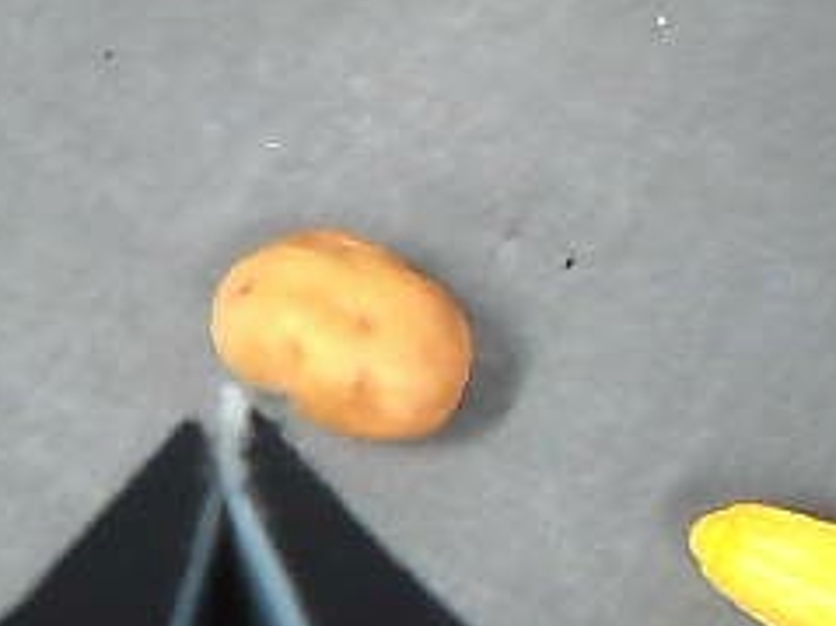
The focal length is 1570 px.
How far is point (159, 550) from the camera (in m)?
0.103
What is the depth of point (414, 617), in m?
0.095
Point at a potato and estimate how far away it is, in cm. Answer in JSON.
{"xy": [323, 316], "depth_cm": 50.9}
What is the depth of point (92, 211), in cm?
61.6
